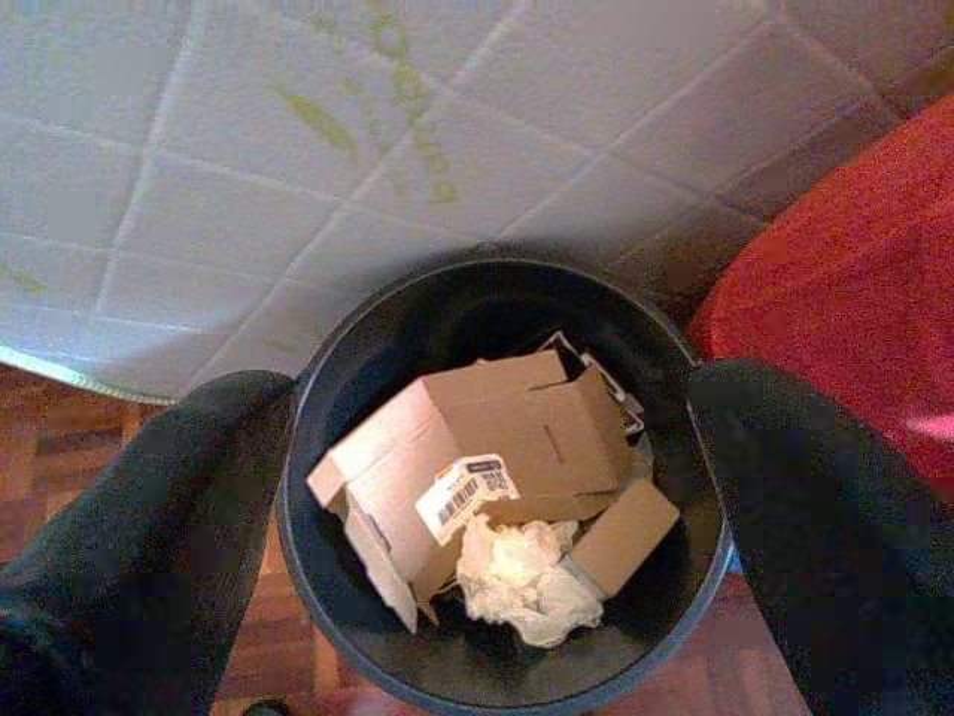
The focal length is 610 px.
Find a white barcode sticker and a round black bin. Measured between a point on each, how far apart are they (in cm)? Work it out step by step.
White barcode sticker: at (474, 481), depth ≈ 44.8 cm
Round black bin: at (444, 302), depth ≈ 41.8 cm
Offset across the image ≈ 13.2 cm
Depth offset = 44.8 - 41.8 = 3.0 cm
Distance = √(offset across the image² + depth offset²) = √(13.2² + 3.0²) = 13.5 cm
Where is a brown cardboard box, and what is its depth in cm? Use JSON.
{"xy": [515, 410], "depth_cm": 41.9}
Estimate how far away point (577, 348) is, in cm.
44.6
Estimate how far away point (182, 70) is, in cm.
22.4
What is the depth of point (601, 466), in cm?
40.9
